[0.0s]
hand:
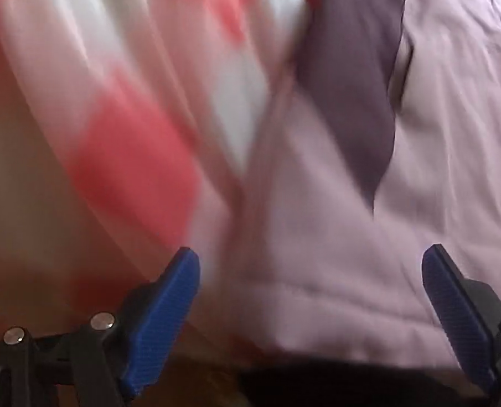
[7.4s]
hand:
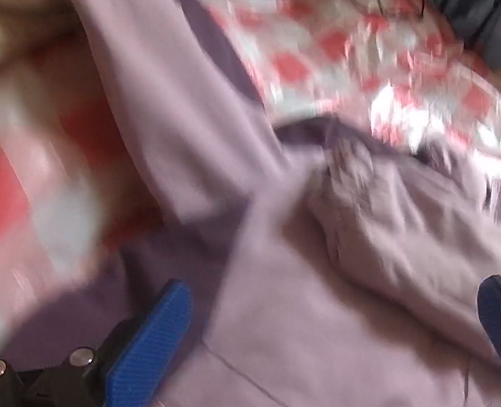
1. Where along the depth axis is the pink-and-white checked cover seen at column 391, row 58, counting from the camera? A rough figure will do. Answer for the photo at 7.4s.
roughly 56 cm
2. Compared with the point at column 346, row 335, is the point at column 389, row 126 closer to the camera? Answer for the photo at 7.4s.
no
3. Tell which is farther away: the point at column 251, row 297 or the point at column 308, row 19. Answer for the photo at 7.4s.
the point at column 308, row 19
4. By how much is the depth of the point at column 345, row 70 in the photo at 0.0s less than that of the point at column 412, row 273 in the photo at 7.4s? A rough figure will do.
7 cm
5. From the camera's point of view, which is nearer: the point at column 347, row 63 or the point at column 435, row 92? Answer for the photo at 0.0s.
the point at column 347, row 63
